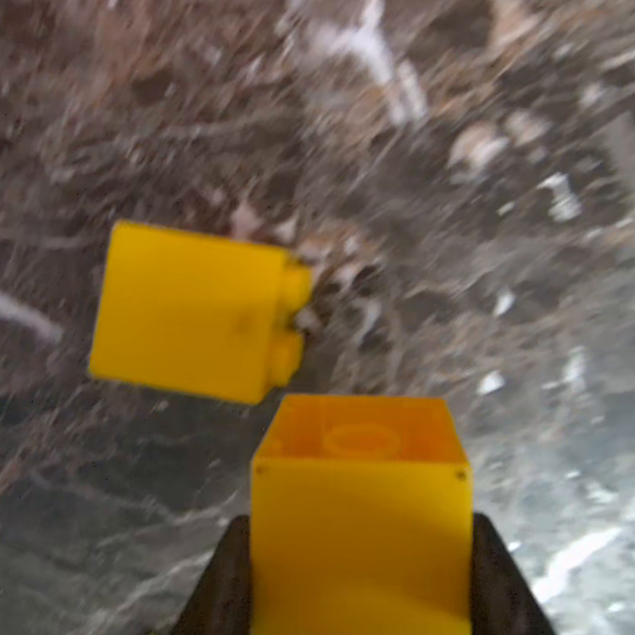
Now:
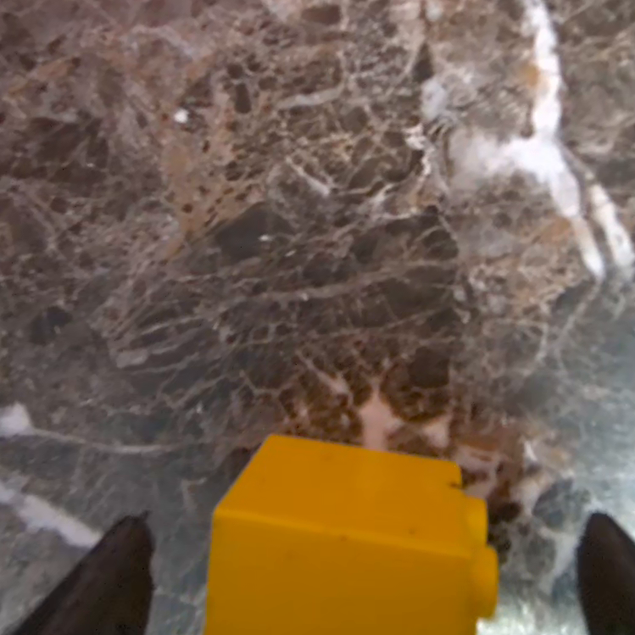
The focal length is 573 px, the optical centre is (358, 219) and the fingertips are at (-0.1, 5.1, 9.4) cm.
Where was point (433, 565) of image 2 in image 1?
[257, 261]
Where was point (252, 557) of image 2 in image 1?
[134, 251]
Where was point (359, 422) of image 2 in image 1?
[230, 223]
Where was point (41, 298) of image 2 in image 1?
out of view
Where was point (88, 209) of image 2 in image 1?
[36, 64]
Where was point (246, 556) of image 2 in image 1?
[129, 251]
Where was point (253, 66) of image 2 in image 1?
out of view
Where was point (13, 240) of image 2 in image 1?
out of view
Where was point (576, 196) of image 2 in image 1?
[387, 70]
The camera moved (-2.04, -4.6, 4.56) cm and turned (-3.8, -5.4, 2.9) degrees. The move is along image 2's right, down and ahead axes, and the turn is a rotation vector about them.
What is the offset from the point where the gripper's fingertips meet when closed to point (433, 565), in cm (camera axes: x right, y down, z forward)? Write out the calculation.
Match in image 1: (257, 261)
Lens distortion: small
Corrected for the turn = (257, 261) rotated by (3.8, 5.4, -2.9) degrees = (313, 226)
Parallax in y = 226 - 565 = -339 px
Pixels from centre = 226 - 219 = 7 px
Depth = (focal length * move down - pixels from centre * move ahead) / parallax = (573 * (-4.6) - 7 * 4.56) / (-339) = (-2635.8 - 31.92) / (-339) = -2667.72 / (-339) = 7.9 cm
Right of the camera ~ 1.0 cm
Down from the camera ~ 4.5 cm
From the fingertips = (right, down, depth) - fingertips = (1.0, 4.5, 7.9) - (-0.1, 5.1, 9.4) = (1.1, -0.6, -1.5) cm
If I closed now, would that point be between the fingertips? maybe
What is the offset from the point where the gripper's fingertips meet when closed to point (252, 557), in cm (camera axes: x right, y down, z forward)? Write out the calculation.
Match in image 1: (134, 251)
Lens distortion: small
Corrected for the turn = (134, 251) rotated by (3.8, 5.4, -2.9) degrees = (195, 222)
Parallax in y = 222 - 557 = -335 px
Pixels from centre = 222 - 219 = 3 px
Depth = (focal length * move down - pixels from centre * move ahead) / parallax = (573 * (-4.6) - 3 * 4.56) / (-335) = (-2635.8 - 13.68) / (-335) = -2649.48 / (-335) = 7.9 cm
Right of the camera ~ -1.5 cm
Down from the camera ~ 4.4 cm
From the fingertips = (right, down, depth) - fingertips = (-1.5, 4.4, 7.9) - (-0.1, 5.1, 9.4) = (-1.4, -0.7, -1.5) cm
If I closed now, would that point be between the fingertips? maybe
